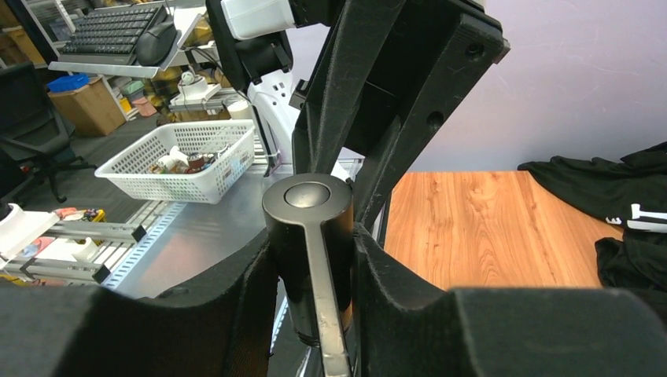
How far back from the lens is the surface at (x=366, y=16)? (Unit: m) 0.136
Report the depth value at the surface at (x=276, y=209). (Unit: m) 0.106
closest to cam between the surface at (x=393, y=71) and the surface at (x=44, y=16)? surface at (x=393, y=71)
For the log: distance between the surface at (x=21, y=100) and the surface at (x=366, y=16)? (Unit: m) 3.274
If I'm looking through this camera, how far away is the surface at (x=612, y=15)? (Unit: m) 0.536
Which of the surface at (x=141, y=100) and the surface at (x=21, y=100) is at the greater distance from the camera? surface at (x=141, y=100)
